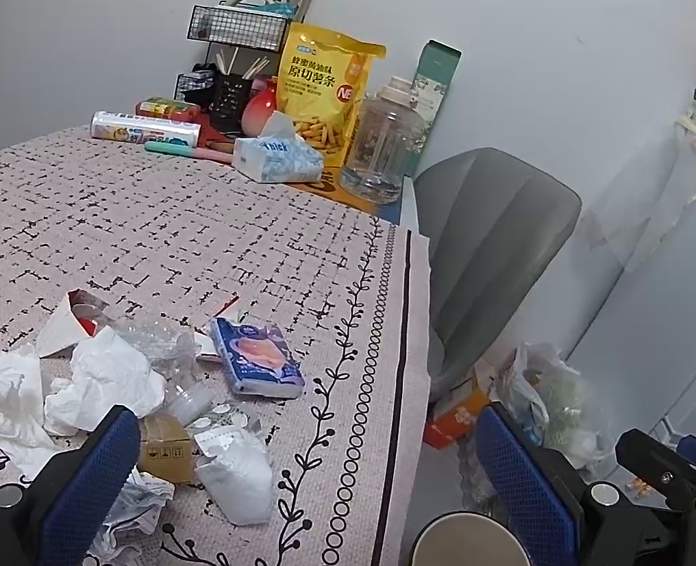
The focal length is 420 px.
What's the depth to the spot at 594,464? 873 mm.
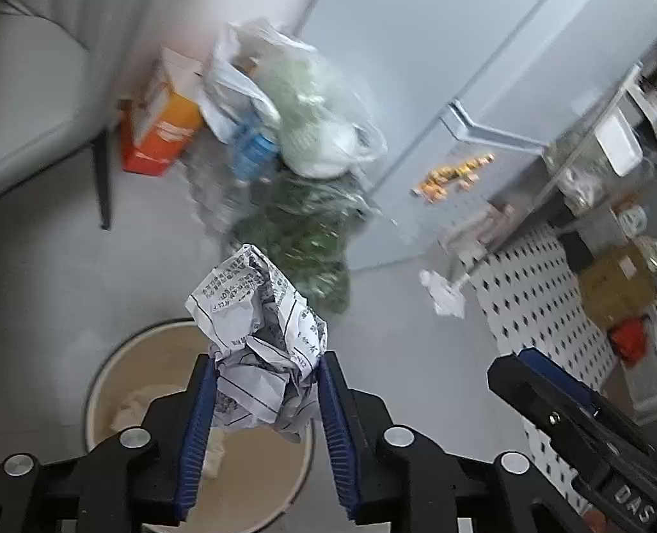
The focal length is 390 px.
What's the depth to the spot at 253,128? 729 mm.
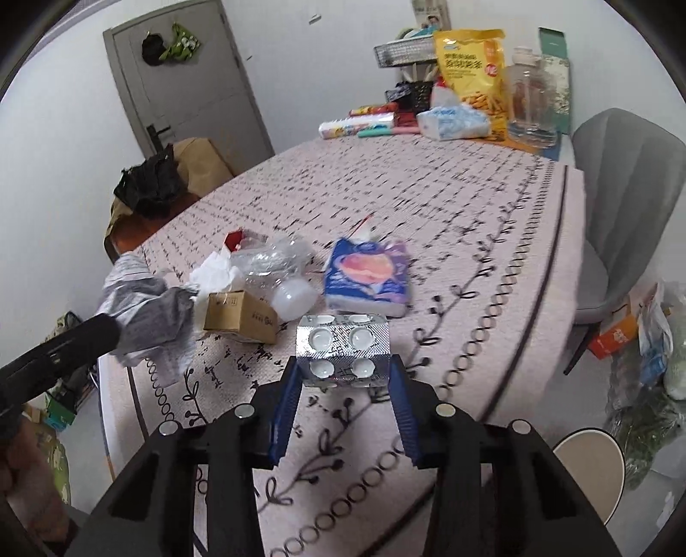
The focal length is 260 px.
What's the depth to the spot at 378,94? 930 mm.
